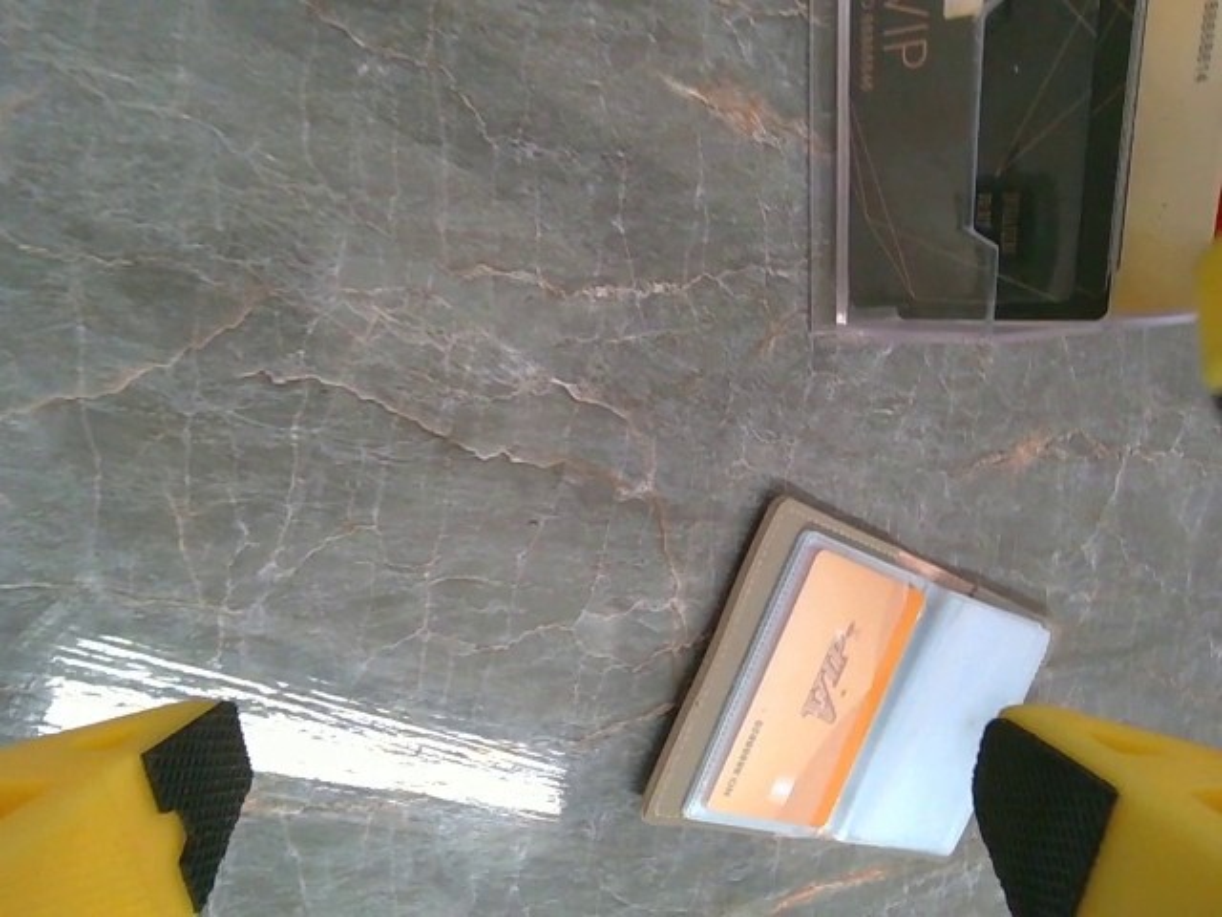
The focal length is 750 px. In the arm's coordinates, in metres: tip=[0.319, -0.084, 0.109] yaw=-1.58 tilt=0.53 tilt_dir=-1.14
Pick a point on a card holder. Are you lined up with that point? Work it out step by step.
Card holder: pixel (726, 658)
Where the gripper would land: (420, 524)
Gap right in the picture ≈ 0.087 m
Gap up in the picture ≈ -0.055 m
Picture right, in the arm's axes = (cos(yaw), sin(yaw)) = (cos(-1.58), sin(-1.58)) = (-0.009, -1.000)
Picture up, in the arm's axes = (-sin(yaw), cos(yaw)) = (1.000, -0.009)
Move = gap right × picture right + gap up × picture up = 0.087 × (-0.009, -1.000) + (-0.055) × (1.000, -0.009) = (-0.056, -0.087) m
New position = tip + move = (0.319, -0.084) + (-0.056, -0.087) = (0.263, -0.171) m
Distance to move = √((-0.056)² + (-0.087)²) = 0.103 m
Lined up (within 0.02 m)? 0.103 ≥ 0.02, so no
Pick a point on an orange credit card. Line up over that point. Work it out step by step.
Orange credit card: pixel (820, 690)
Where the gripper would land: (420, 524)
Gap right in the picture ≈ 0.118 m
Gap up in the picture ≈ -0.072 m
Picture right, in the arm's axes = (cos(yaw), sin(yaw)) = (cos(-1.58), sin(-1.58)) = (-0.009, -1.000)
Picture up, in the arm's axes = (-sin(yaw), cos(yaw)) = (1.000, -0.009)
Move = gap right × picture right + gap up × picture up = 0.118 × (-0.009, -1.000) + (-0.072) × (1.000, -0.009) = (-0.073, -0.117) m
New position = tip + move = (0.319, -0.084) + (-0.073, -0.117) = (0.246, -0.201) m
Distance to move = √((-0.073)² + (-0.117)²) = 0.138 m
Lined up to begin with (within 0.02 m)? 0.138 ≥ 0.02, so no
